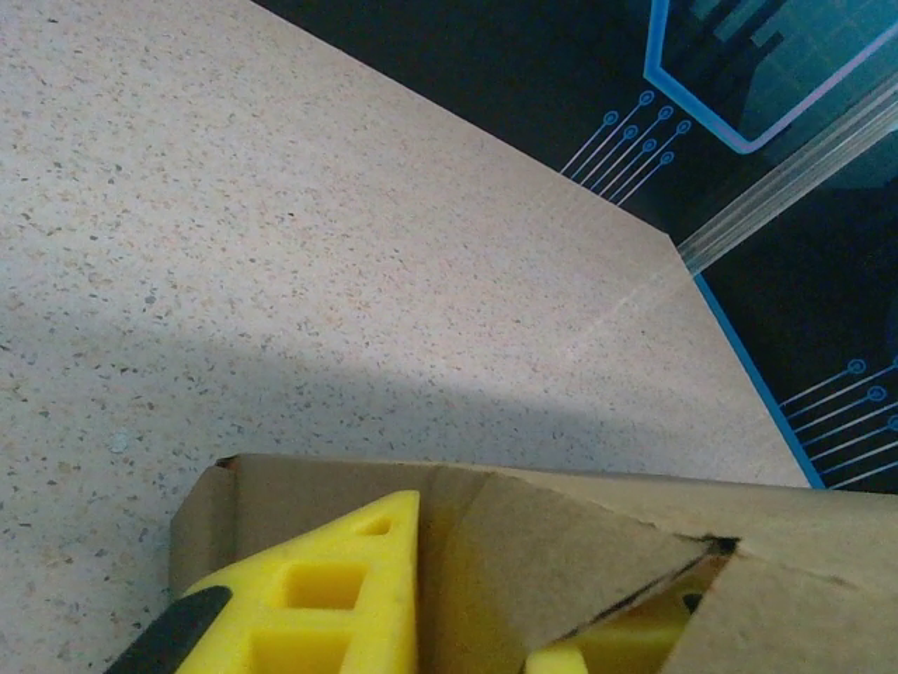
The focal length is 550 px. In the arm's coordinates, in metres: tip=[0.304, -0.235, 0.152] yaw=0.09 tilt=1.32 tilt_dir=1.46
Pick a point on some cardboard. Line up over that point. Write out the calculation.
Cardboard: at (531, 555)
Where the gripper would land: below the image
Error right in the image ≈ -0.006 m
Error up in the image ≈ -0.013 m, after correcting for the viewing angle (in raw pixels, the point is above the landing spot)
Image right, in the arm's axes = (cos(yaw), sin(yaw)) = (cos(0.09), sin(0.09)) = (0.996, 0.090)
Image up, in the arm's axes = (-sin(yaw), cos(yaw)) = (-0.090, 0.996)
Move = error right × image right + error up × image up = -0.006 × (0.996, 0.090) + (-0.013) × (-0.090, 0.996) = (-0.005, -0.013) m
Goal = tip + move = (0.304, -0.235) + (-0.005, -0.013) = (0.299, -0.248) m
Length of the move = √((-0.005)² + (-0.013)²) = 0.014 m
Lined up before moving (within 0.02 m)? 0.014 < 0.02, so yes
